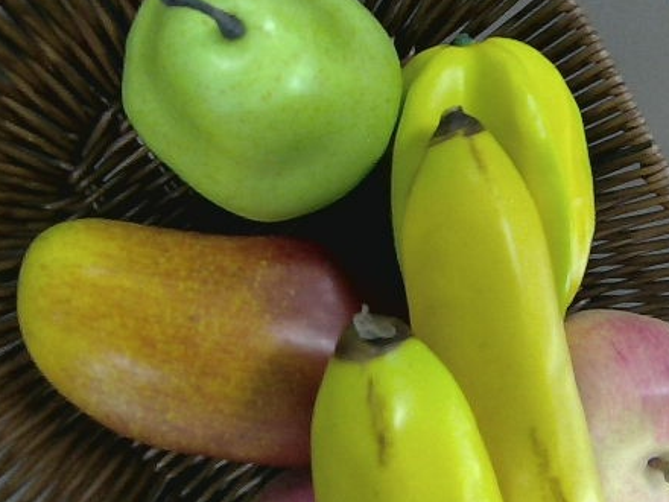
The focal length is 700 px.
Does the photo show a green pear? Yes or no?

Yes.

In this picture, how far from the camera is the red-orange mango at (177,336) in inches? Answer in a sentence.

Relative to the camera, the red-orange mango at (177,336) sits at a depth of 7.2 inches.

